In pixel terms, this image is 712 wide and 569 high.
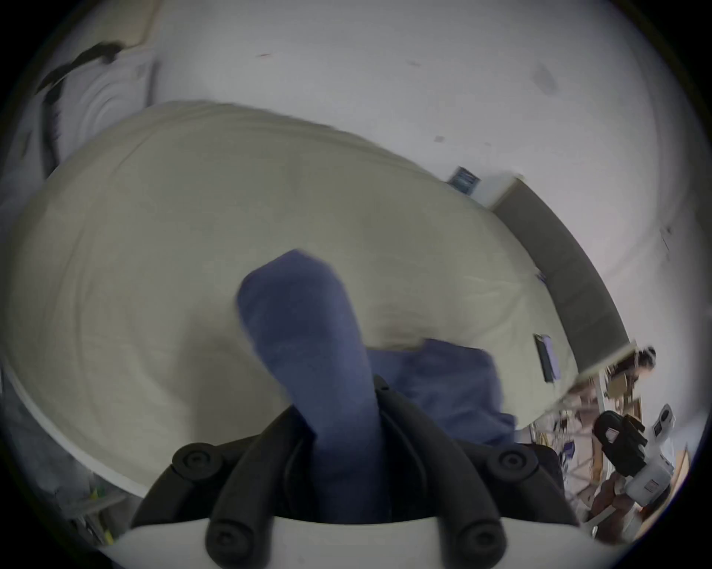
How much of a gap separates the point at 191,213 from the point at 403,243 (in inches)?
15.41

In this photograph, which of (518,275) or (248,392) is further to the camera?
(518,275)

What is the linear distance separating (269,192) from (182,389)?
0.335 meters

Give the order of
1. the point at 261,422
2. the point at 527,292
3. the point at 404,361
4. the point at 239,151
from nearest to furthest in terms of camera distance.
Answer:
the point at 261,422 → the point at 404,361 → the point at 239,151 → the point at 527,292

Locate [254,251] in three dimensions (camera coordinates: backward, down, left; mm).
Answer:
(-262, -46, 137)

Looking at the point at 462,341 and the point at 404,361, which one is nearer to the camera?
the point at 404,361

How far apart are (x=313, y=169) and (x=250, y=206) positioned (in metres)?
0.220

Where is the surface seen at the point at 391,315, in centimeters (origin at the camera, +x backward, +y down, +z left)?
(-30.2, 4.4, -5.1)

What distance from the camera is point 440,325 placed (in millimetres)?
337

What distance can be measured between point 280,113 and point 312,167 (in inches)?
25.88

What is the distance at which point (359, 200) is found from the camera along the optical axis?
443 millimetres

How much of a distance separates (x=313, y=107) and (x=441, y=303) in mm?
1015

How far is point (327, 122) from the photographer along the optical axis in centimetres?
81.8

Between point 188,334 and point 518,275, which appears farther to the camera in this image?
point 518,275

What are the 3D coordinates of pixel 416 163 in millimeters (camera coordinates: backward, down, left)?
(-1014, -680, -335)

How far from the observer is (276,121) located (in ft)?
1.942

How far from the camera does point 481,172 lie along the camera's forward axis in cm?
103.3

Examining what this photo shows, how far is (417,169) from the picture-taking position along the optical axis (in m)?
0.871

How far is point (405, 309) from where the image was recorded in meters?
0.321

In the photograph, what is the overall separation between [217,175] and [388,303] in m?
0.392

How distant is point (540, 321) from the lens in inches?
22.63

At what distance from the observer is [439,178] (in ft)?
3.567

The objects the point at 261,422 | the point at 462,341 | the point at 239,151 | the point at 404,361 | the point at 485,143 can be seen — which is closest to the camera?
the point at 261,422
